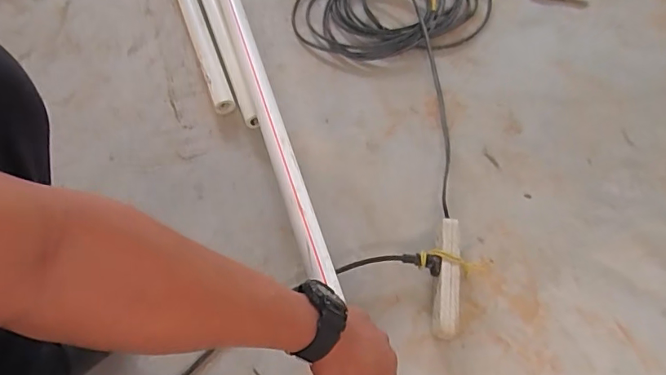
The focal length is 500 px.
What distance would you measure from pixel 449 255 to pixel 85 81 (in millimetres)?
644

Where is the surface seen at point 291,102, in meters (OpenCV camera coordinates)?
(-0.064, -0.133, 0.776)

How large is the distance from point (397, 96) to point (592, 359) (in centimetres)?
44.1

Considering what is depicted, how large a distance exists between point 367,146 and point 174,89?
1.075ft

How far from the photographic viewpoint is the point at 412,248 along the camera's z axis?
663 mm

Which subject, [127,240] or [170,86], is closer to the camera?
[127,240]

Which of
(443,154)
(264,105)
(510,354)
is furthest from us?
(443,154)

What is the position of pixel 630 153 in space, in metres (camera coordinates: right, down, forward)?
(0.437, -0.050, 0.731)

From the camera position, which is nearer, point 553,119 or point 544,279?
point 544,279

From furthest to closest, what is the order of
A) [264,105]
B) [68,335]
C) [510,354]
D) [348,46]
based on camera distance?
[348,46] > [264,105] > [510,354] > [68,335]

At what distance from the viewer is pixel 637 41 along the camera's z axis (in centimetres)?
82.6

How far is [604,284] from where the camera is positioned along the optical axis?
0.635 metres

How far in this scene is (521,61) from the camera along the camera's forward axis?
807 mm

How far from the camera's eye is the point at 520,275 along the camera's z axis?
641mm

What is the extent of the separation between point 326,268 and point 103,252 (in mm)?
309

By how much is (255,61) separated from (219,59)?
0.375 ft

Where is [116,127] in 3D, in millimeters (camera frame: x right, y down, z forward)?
(-342, -95, 787)

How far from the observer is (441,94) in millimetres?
783

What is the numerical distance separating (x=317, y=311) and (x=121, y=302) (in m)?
0.180

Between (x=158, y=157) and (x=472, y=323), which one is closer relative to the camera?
(x=472, y=323)

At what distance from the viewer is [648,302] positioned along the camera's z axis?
24.48 inches

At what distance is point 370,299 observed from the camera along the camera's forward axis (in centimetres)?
63.2

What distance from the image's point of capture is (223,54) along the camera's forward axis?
81.0 cm
